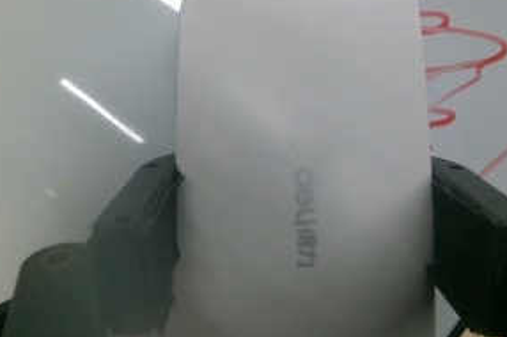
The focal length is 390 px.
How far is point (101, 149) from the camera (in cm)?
13.4
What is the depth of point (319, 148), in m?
0.087
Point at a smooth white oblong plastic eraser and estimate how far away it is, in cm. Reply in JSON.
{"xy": [304, 293], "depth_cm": 8.6}
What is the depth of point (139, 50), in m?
0.125
